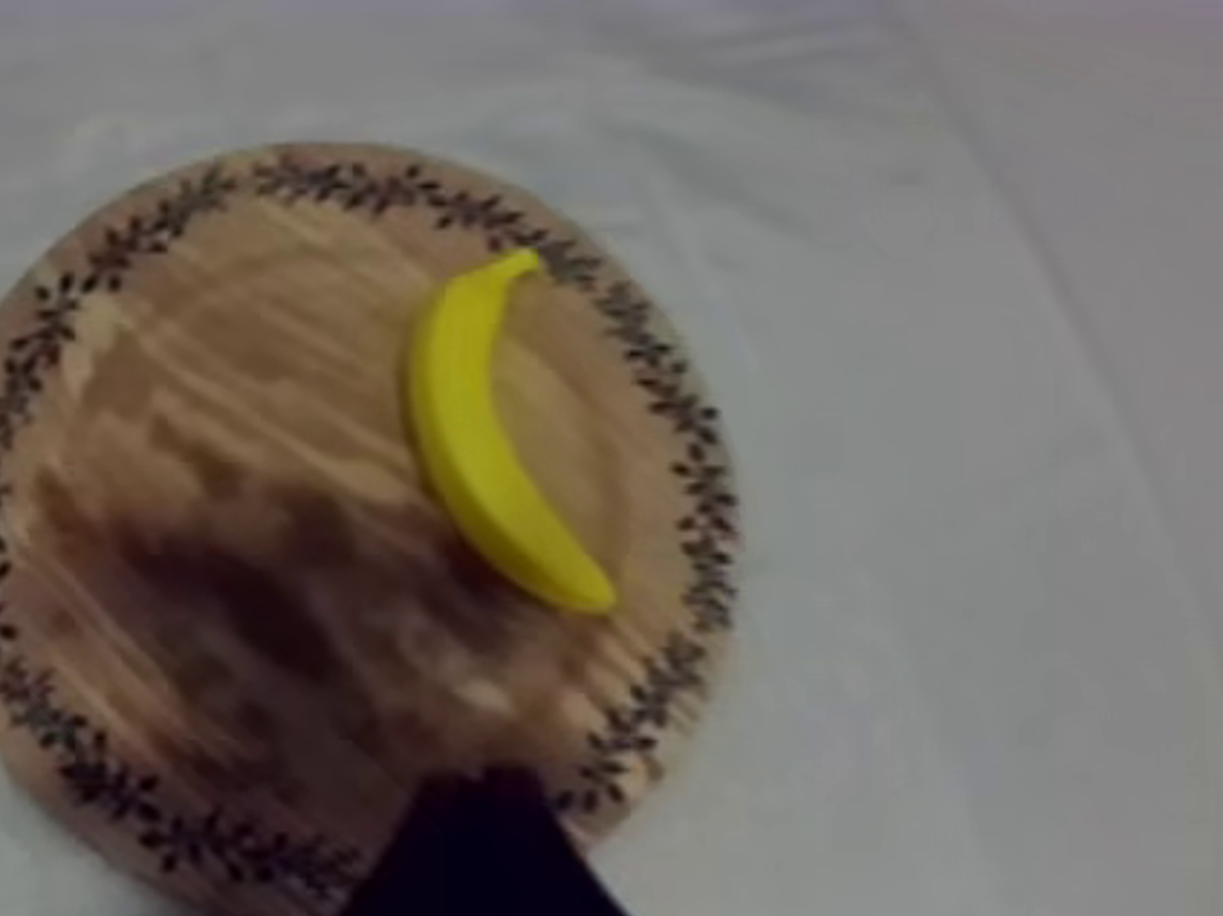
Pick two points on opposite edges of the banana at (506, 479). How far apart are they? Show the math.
Physical size ≈ 12.3 cm
Opposite edges: (460, 275), (532, 594)
Size in the image = √((532 − 460)² + (594 − 275)²) = 327 px
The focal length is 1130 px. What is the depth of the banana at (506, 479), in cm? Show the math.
Distance from the camera = focal length × physical size / size in the image = 1130 × 12.3 / 327 = 42.5 cm
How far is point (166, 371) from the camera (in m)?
0.407
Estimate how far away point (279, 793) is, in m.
0.376
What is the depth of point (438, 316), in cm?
40.7
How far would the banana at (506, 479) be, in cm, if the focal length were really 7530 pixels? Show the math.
Distance from the camera = focal length × physical size / size in the image = 7530 × 12.3 / 327 = 283.2 cm
